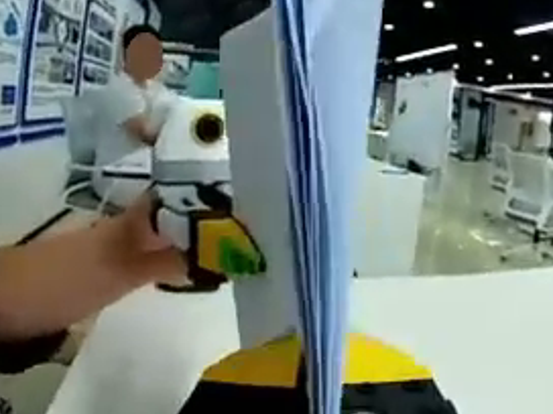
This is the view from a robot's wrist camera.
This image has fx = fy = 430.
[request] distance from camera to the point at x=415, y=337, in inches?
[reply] 20.9 in, roughly.
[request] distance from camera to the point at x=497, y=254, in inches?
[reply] 127.0 in, roughly.
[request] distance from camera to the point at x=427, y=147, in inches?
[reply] 101.9 in, roughly.
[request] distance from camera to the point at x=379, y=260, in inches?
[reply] 86.1 in, roughly.
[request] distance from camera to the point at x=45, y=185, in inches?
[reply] 113.0 in, roughly.
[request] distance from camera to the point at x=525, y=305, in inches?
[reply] 23.9 in, roughly.
